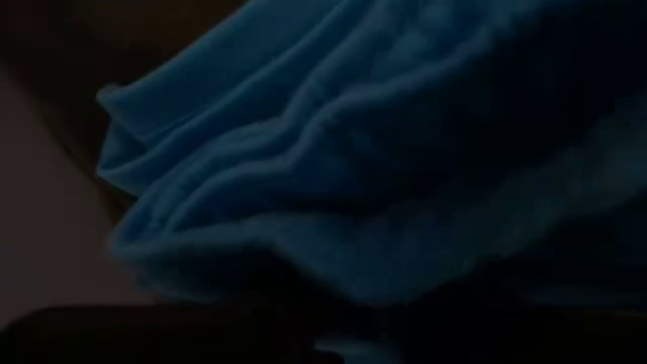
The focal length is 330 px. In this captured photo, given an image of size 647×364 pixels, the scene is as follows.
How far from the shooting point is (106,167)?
0.100 meters

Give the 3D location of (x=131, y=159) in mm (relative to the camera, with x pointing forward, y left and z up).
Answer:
(101, 60, 8)

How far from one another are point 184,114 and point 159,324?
0.082 meters

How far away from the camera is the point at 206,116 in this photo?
0.102 m

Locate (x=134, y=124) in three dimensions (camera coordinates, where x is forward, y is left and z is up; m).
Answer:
(0.099, 0.058, 0.018)

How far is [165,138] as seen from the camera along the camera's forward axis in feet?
0.331

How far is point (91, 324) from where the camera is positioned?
0.113 ft

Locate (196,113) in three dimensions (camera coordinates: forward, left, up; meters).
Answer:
(0.103, 0.041, 0.023)

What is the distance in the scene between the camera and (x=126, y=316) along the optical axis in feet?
0.114

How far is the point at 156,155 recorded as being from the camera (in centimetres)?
10.0

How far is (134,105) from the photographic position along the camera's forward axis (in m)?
0.098

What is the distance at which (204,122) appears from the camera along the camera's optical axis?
0.335ft

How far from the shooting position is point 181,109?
102 millimetres
